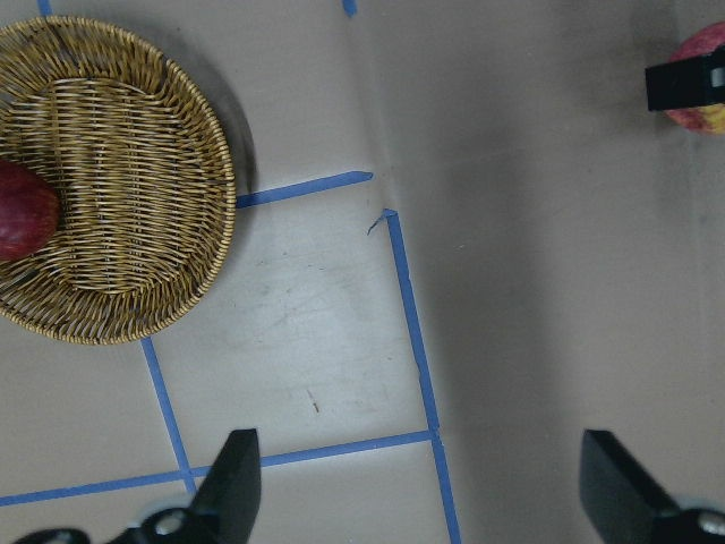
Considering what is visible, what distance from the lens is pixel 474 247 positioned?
1.406ft

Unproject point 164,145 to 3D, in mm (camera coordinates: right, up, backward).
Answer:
(-162, 100, -419)

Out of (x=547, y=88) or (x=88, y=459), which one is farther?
(x=88, y=459)

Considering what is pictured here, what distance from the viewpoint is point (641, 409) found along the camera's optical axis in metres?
0.451

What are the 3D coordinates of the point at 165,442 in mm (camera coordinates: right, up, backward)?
(-184, -157, -479)

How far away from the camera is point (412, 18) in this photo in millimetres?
395

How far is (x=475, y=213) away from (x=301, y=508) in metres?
0.311

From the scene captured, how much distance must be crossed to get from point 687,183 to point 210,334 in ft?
1.344

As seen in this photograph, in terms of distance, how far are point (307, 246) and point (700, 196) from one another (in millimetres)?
316

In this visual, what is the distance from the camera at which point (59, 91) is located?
0.412 m

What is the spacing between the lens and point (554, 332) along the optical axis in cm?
44.0

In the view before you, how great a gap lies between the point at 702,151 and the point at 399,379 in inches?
11.91

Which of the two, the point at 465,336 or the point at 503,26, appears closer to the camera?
the point at 503,26

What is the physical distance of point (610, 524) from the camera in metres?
0.126

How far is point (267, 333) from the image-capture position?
0.452 metres

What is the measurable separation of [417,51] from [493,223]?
146mm

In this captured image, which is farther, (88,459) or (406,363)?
(88,459)

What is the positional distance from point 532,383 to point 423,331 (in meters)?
0.105

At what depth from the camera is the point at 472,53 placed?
0.398 m

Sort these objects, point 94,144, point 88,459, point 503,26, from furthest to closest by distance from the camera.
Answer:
point 88,459, point 94,144, point 503,26

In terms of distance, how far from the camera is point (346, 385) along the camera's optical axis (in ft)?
1.505

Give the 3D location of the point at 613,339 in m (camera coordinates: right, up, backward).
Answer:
(0.206, -0.058, -0.439)

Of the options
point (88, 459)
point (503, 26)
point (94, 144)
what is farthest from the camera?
point (88, 459)
